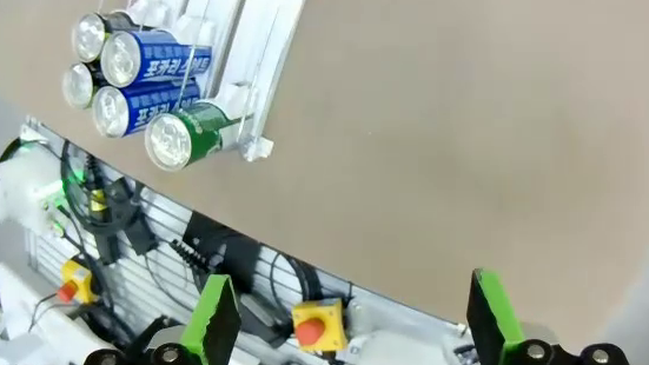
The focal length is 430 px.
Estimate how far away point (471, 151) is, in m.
0.45
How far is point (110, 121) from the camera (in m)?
0.36
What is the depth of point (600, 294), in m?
0.45
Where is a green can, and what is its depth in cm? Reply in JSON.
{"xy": [185, 135], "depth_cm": 35.0}
